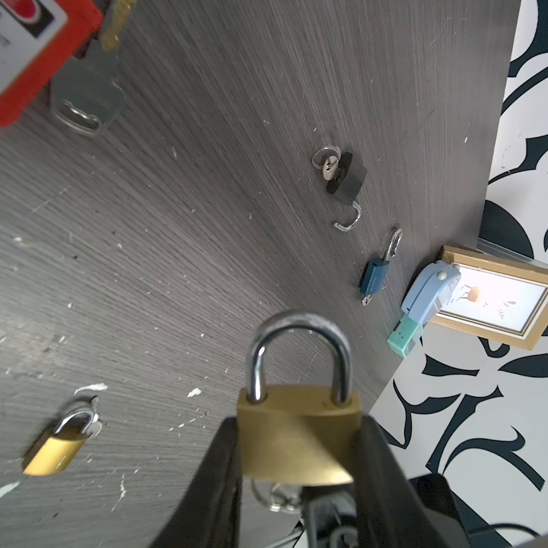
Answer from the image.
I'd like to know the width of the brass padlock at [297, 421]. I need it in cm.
3.4 cm
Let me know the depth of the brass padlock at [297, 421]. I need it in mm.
83 mm
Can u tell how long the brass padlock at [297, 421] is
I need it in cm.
4.8 cm
